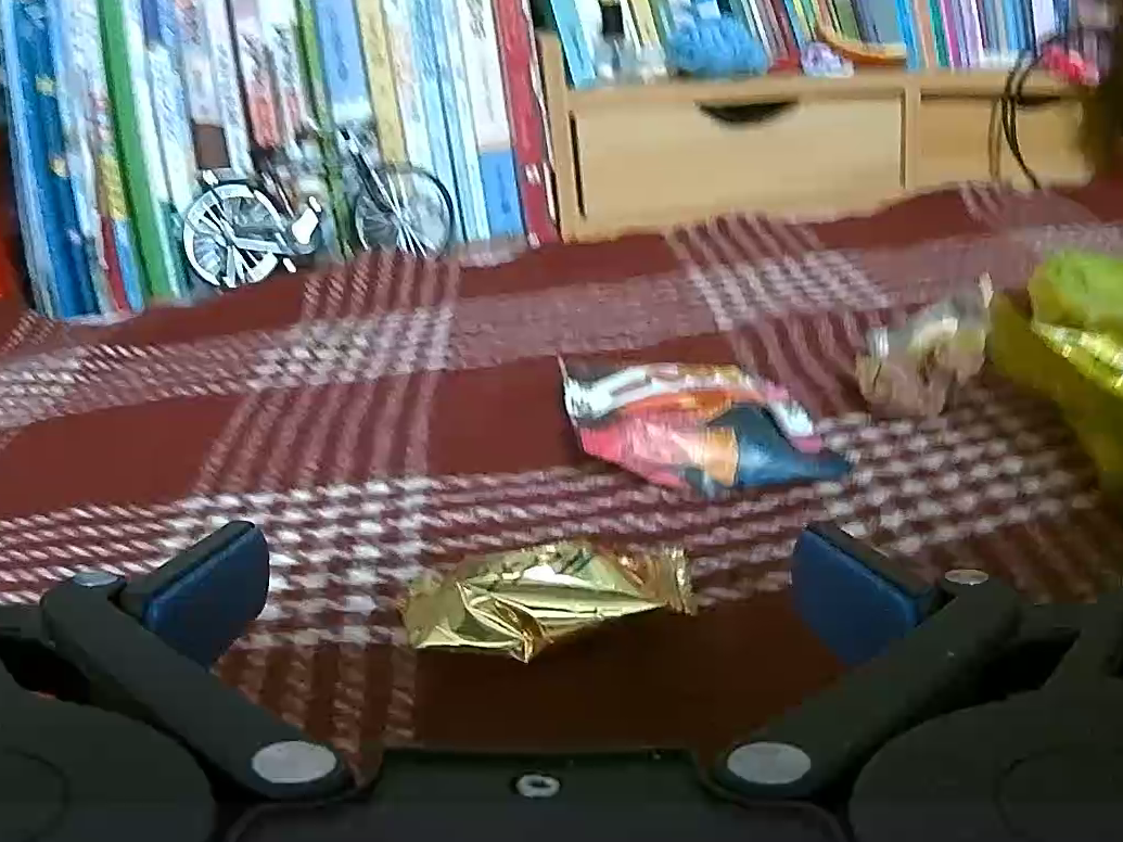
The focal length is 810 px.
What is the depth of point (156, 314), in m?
0.432
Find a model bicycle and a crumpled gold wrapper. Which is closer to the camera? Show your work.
Model bicycle: pixel (315, 217), depth ≈ 50.2 cm
Crumpled gold wrapper: pixel (548, 602), depth ≈ 18.1 cm
Compare the depths: 18.1 < 50.2
Answer: crumpled gold wrapper
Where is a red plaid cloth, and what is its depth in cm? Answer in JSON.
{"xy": [106, 430], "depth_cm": 30.9}
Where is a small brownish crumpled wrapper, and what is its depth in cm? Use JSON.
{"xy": [922, 354], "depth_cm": 27.0}
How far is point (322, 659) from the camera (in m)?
0.187
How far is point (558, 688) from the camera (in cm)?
17.5
